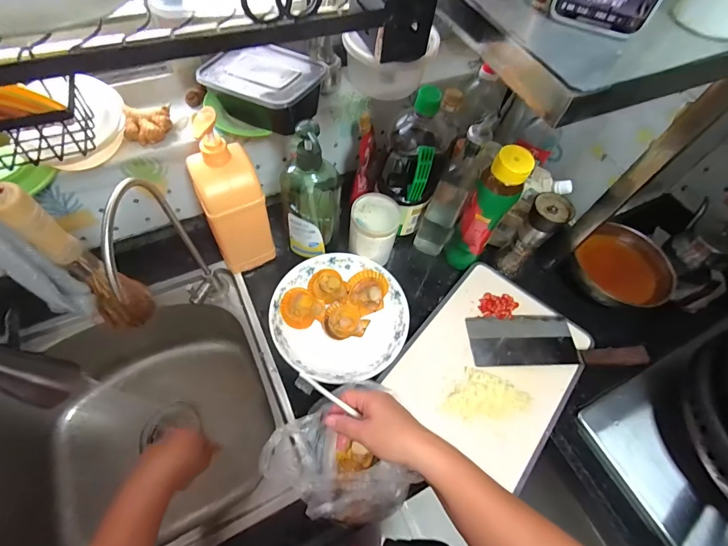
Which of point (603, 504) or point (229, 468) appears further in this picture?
point (229, 468)

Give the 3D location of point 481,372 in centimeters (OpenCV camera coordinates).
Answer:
(18.2, 15.3, 57.8)

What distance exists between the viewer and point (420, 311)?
2.106 feet

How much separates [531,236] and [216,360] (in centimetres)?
65.4

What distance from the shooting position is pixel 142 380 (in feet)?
2.437

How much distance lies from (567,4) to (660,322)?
0.742 m

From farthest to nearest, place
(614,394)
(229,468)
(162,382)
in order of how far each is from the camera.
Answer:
(162,382) > (229,468) > (614,394)

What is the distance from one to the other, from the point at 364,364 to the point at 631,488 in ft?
1.376

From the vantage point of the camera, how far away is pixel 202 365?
76.2cm

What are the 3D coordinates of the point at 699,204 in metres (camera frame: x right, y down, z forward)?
(0.663, -0.138, 0.745)

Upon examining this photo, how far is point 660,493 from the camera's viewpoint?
55.8cm

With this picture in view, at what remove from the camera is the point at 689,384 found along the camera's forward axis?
0.544 metres

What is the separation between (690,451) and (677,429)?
0.030 m

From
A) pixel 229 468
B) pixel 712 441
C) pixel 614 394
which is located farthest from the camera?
pixel 229 468

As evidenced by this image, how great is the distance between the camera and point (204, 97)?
54.8 centimetres

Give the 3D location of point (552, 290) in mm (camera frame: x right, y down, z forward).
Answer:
(349, 31, 694)

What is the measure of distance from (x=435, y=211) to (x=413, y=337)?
0.241 m

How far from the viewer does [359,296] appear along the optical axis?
25.22 inches

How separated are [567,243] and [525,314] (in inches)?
6.12

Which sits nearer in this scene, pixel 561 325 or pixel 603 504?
pixel 603 504

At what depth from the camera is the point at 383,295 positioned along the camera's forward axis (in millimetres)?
632

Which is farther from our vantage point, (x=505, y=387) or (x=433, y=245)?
(x=433, y=245)

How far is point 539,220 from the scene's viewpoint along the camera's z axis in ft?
1.890
